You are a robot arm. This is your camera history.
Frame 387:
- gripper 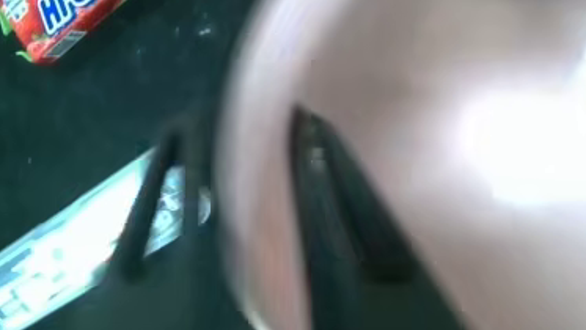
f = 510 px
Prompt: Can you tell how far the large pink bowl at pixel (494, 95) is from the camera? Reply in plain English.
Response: About 7.5 inches from the camera.

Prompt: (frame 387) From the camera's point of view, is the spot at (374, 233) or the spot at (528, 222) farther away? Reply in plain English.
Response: That would be the spot at (528, 222).

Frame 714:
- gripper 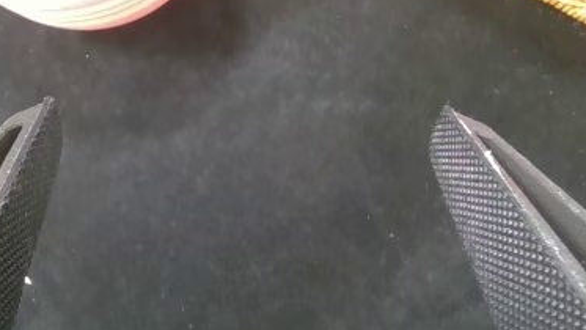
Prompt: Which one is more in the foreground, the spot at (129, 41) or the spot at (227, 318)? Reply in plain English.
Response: The spot at (227, 318), by the look of it.

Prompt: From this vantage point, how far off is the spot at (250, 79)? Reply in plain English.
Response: Maybe 10.5 inches.

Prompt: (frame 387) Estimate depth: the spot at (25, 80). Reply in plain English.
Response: Around 7.9 inches.

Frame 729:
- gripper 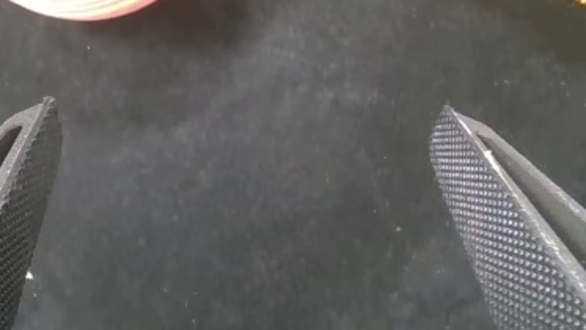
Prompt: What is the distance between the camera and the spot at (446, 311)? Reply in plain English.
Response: Maybe 8.9 inches.

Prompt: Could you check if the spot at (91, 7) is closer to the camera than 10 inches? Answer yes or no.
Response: yes

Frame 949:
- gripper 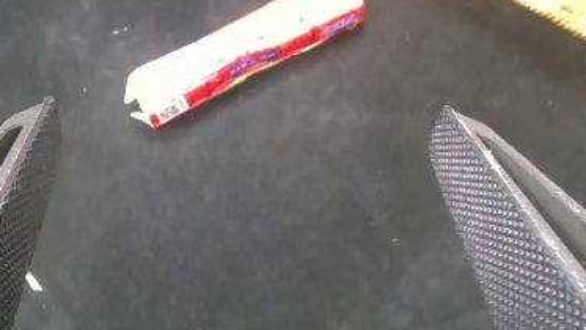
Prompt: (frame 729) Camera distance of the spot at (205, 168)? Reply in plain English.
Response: Somewhere near 9.8 inches.

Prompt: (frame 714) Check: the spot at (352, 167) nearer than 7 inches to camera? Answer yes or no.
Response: no

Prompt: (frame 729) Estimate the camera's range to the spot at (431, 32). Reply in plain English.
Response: I'd say 10.4 inches.

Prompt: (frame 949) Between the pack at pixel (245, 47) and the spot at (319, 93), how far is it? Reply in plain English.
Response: About 1.8 inches.

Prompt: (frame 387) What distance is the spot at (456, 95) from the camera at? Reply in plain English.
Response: That's 7.4 inches.

